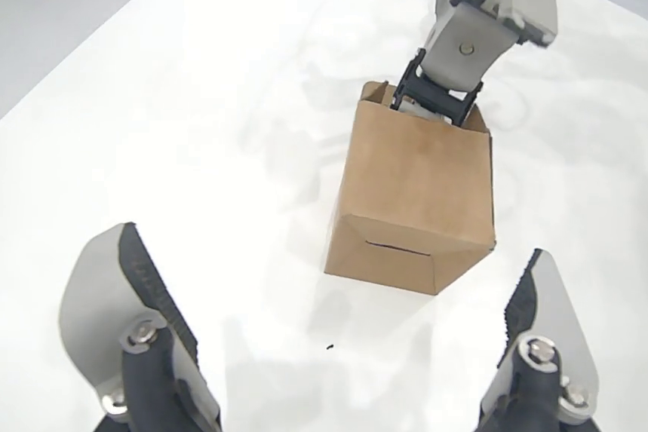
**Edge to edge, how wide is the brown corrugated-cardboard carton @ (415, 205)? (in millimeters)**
82 millimeters

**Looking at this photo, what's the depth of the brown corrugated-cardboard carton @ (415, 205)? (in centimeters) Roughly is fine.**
19 centimeters

